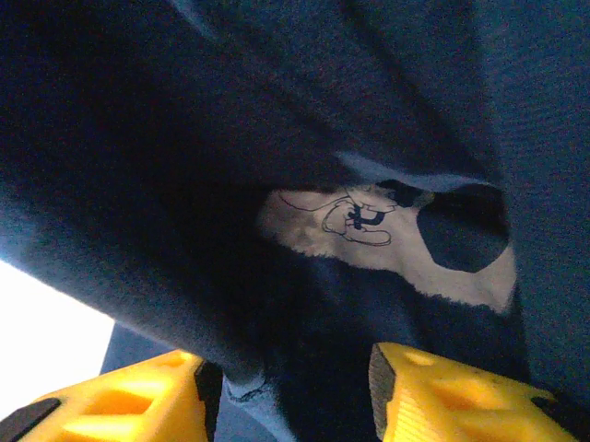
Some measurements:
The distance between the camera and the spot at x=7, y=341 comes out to 210 mm.
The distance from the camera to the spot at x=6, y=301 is 230 mm.
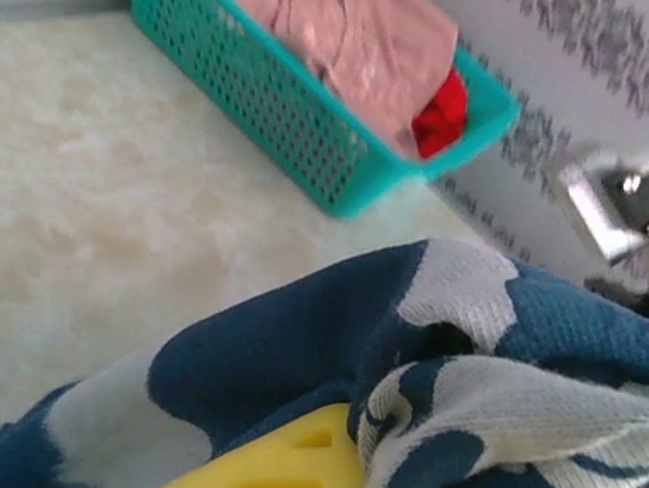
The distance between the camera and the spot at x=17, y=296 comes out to 393 mm.
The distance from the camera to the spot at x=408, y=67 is 672 mm.
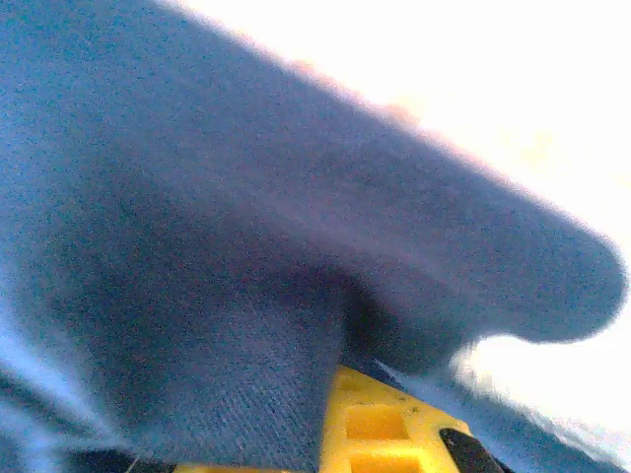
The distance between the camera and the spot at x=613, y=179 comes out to 262 mm.
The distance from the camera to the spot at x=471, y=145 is 305 mm.
